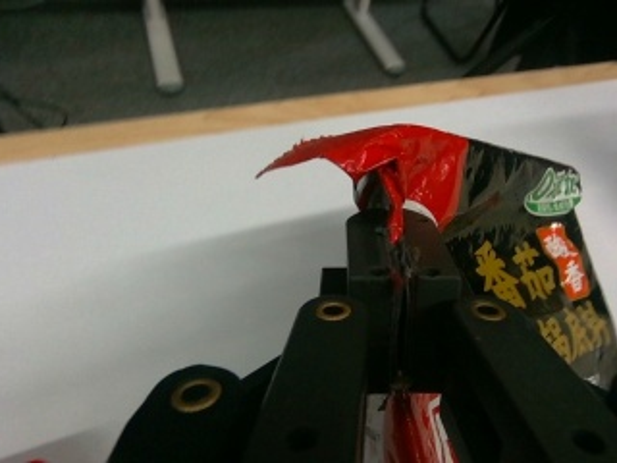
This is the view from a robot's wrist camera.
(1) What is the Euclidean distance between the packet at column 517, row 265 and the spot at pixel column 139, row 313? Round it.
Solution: ~17 centimetres
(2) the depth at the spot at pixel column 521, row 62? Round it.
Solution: ~132 centimetres
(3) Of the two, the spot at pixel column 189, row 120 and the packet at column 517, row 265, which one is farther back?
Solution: The spot at pixel column 189, row 120
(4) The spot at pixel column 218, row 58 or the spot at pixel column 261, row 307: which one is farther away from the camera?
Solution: The spot at pixel column 218, row 58
